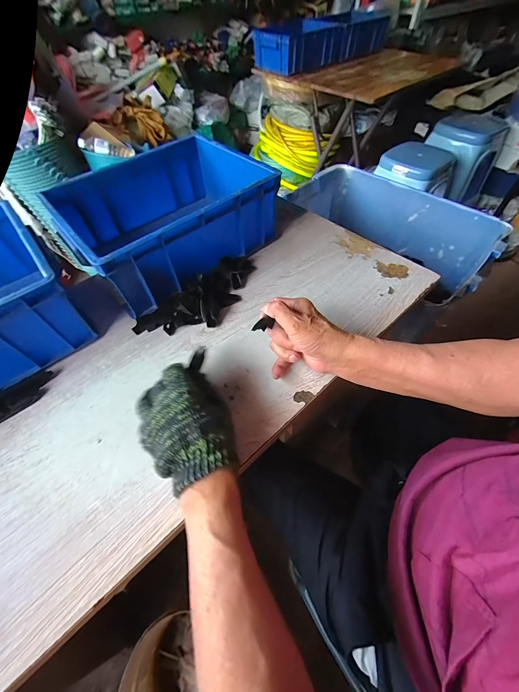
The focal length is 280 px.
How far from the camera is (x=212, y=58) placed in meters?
2.039

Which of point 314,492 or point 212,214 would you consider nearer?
point 212,214

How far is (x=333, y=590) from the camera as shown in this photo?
385mm

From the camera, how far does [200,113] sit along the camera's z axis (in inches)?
79.44

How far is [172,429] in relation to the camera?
11.28 inches

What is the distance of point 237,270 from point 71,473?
0.376m

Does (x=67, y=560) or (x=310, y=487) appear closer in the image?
(x=67, y=560)

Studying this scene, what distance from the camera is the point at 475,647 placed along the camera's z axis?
197 millimetres

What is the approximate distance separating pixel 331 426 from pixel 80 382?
0.887 meters

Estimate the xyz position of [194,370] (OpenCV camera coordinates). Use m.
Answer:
(-0.083, 0.031, 0.355)

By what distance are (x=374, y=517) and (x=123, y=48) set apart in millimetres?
2751

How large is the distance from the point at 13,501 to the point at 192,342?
11.09 inches

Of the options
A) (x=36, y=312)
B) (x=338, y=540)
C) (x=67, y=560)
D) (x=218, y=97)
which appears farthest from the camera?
(x=218, y=97)

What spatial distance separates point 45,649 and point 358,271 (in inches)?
23.92

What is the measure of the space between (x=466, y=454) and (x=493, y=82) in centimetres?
213.9

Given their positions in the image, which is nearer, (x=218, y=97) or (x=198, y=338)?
(x=198, y=338)

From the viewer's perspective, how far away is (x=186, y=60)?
78.91 inches

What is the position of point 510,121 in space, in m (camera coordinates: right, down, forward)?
(1.289, -1.155, 1.426)

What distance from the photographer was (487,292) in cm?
142.4

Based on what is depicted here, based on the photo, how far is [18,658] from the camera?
24.6 centimetres

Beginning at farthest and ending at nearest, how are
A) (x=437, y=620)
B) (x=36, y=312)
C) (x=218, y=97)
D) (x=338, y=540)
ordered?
(x=218, y=97) → (x=338, y=540) → (x=36, y=312) → (x=437, y=620)

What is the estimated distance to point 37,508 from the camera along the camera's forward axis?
0.313m

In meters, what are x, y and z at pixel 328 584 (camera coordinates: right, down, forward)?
(0.099, 0.340, 0.396)
